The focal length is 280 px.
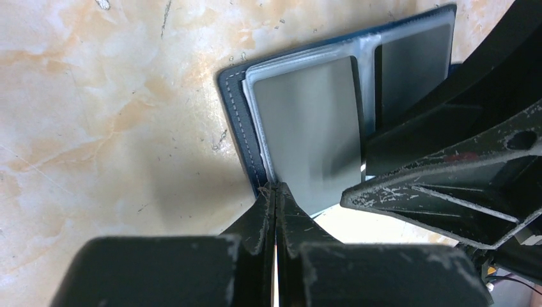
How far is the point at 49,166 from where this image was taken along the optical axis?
97mm

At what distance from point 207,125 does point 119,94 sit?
0.037 metres

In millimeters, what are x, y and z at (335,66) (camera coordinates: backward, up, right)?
(-143, 45, 31)

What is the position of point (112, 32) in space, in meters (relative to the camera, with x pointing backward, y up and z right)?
(-0.100, 0.044, -0.060)

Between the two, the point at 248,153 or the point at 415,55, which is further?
the point at 415,55

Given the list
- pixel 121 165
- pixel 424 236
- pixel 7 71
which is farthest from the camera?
pixel 424 236

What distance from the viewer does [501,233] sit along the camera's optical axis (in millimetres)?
132

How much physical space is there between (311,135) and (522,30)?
0.103 metres

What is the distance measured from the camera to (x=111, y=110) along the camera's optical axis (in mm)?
105

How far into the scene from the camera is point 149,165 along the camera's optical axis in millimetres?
117

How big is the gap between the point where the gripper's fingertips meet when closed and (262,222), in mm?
59

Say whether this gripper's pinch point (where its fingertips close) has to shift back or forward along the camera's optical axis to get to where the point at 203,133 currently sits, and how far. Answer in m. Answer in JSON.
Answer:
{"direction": "back", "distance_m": 0.022}

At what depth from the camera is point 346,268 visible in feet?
0.101

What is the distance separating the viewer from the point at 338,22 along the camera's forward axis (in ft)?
0.518

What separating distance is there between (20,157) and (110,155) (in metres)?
0.026

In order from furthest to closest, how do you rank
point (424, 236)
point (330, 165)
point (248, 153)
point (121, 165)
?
point (424, 236)
point (330, 165)
point (248, 153)
point (121, 165)

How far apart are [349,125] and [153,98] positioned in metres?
0.103

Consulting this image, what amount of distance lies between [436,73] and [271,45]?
0.113 m

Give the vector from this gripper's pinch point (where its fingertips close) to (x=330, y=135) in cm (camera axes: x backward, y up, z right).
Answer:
(-0.5, 2.9, 3.0)

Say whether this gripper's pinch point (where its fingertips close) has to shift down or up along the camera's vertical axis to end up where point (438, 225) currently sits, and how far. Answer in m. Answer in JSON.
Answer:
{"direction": "down", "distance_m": 0.018}

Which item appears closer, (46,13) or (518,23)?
(46,13)

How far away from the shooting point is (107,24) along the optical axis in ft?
0.322

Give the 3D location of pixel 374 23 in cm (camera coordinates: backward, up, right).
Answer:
(-17.4, 8.3, 6.3)

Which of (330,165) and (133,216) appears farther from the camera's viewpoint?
(330,165)

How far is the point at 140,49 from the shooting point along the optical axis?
0.106 meters

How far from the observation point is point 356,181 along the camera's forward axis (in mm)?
173

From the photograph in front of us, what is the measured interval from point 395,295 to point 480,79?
140 millimetres
